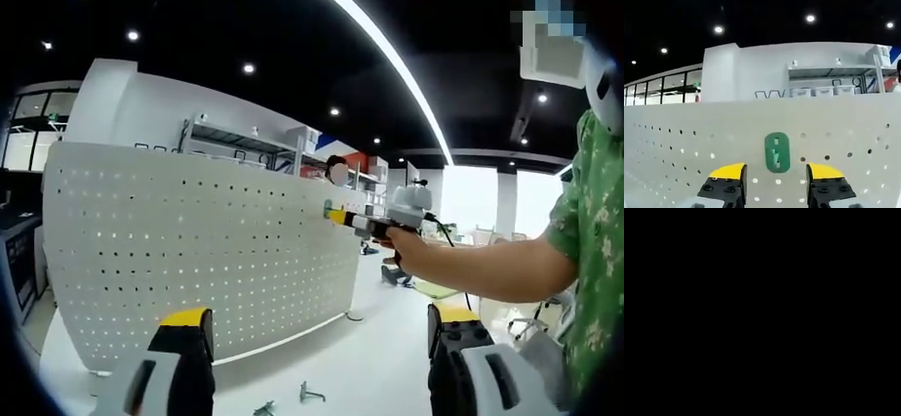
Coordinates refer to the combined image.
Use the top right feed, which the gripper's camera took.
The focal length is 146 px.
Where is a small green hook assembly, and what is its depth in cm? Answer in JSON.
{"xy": [777, 152], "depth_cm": 14.3}
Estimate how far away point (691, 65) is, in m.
3.551
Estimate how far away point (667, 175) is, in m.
0.157
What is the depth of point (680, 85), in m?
3.463
